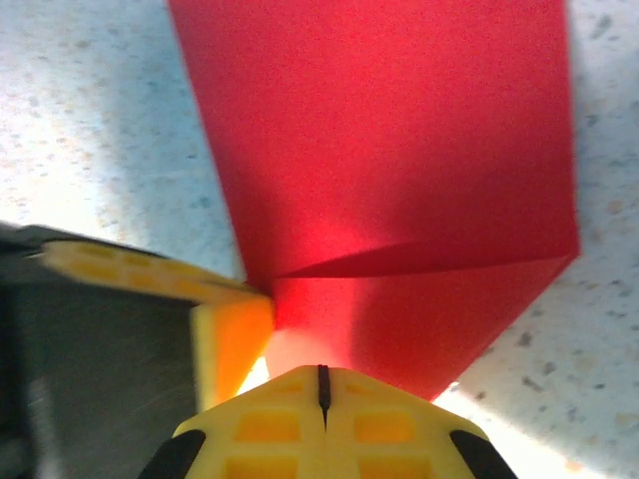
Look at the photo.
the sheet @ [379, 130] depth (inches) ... 3.6
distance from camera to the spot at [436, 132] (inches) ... 3.3
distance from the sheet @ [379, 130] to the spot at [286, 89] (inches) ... 1.2
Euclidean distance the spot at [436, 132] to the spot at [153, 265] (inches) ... 3.3
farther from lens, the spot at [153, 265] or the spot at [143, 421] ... spot at [153, 265]
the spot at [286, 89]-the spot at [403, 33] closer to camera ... spot at [403, 33]
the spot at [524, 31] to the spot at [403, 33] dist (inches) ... 0.9
